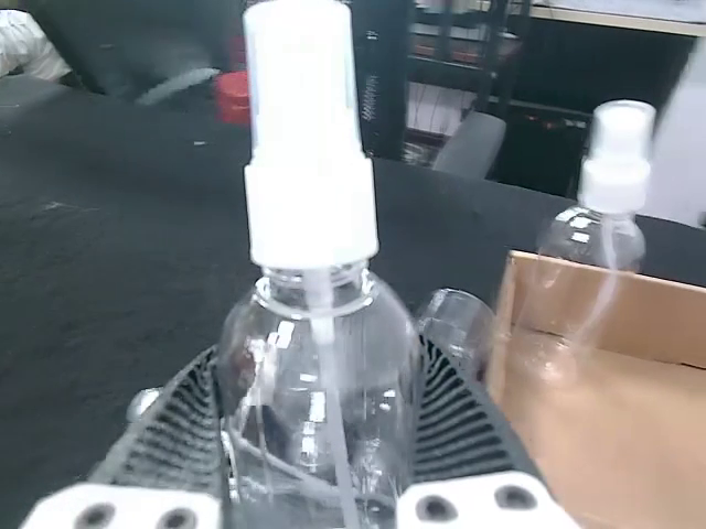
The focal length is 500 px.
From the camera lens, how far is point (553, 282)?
260 mm

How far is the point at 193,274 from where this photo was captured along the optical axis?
1.054ft

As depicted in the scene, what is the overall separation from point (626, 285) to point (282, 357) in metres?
0.22

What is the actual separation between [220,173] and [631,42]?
4.599ft

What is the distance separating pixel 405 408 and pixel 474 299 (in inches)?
7.64

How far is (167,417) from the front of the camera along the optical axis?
0.312 feet

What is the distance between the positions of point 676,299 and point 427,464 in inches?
8.66

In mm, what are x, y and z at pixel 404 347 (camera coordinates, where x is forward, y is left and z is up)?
(107, -12, -19)

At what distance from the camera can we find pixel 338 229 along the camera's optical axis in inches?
3.58

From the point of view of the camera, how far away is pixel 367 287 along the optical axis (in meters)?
0.10

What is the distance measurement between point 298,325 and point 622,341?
234mm

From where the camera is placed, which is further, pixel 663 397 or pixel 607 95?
pixel 607 95

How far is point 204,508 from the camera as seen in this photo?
0.245 feet

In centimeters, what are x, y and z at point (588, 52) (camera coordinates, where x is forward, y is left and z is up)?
(143.3, -68.7, 58.7)

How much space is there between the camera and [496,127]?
2.518 feet

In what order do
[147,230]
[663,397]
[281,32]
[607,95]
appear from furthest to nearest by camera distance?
[607,95] > [147,230] > [663,397] > [281,32]

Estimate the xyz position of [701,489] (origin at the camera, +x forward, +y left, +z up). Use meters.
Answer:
(0.210, -0.150, -0.098)

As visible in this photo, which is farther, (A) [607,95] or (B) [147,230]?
(A) [607,95]

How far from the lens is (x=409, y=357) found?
0.11 metres

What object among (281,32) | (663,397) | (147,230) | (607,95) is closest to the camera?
(281,32)

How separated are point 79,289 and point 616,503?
30.8 centimetres

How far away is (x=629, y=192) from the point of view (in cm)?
21.0

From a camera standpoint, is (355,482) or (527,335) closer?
(355,482)
